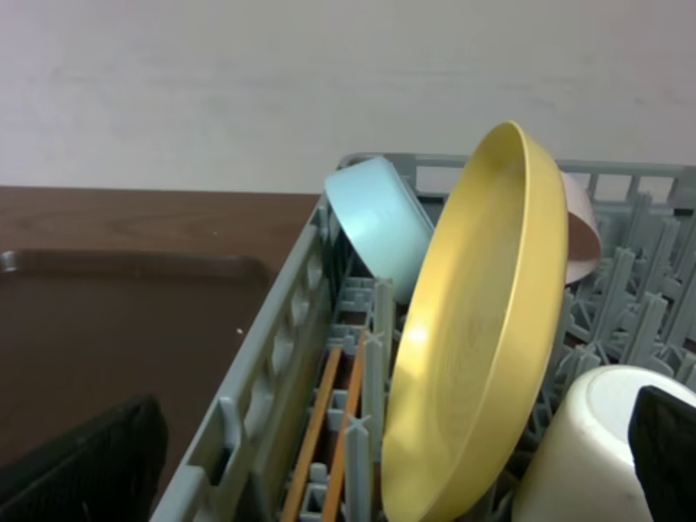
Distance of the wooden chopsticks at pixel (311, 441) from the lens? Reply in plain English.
It's 26.9 cm away.
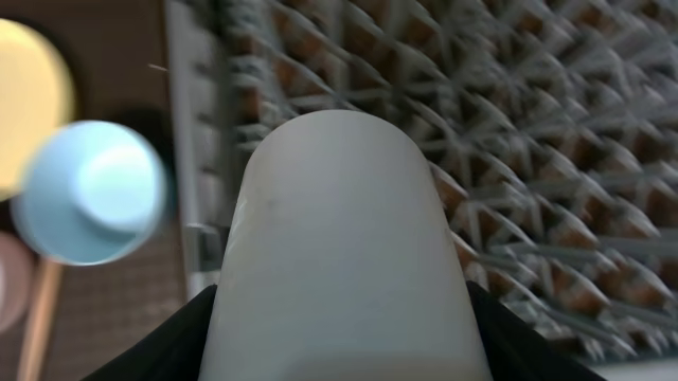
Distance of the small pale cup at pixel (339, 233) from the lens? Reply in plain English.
It's 7.3 cm away.
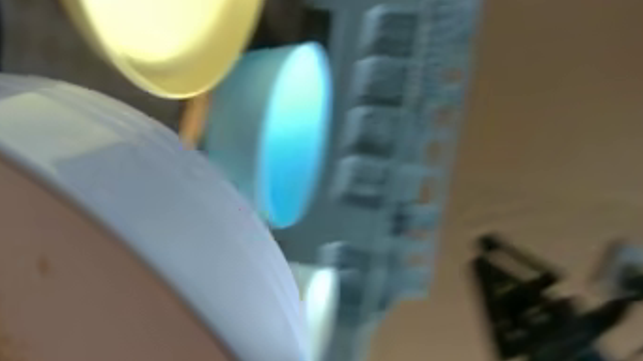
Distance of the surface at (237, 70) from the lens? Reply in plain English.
It's 37.1 cm away.
